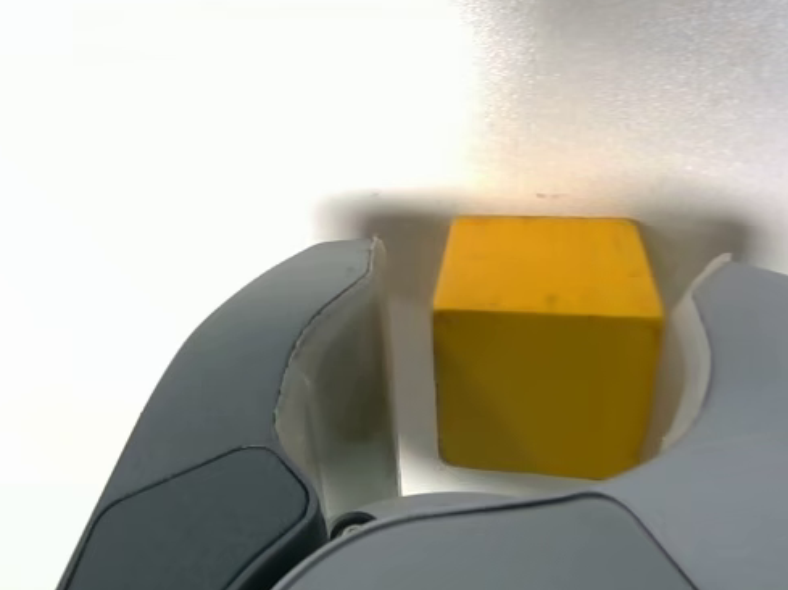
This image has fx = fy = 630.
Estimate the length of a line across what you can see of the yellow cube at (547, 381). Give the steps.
Real size ≈ 5.4 cm
Edge pixels: (545, 473), (551, 217)
Size in pixels = √((551 - 545)² + (473 - 217)²) = 256 px
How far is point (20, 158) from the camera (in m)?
0.161
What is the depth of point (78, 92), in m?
0.148
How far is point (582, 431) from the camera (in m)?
0.117
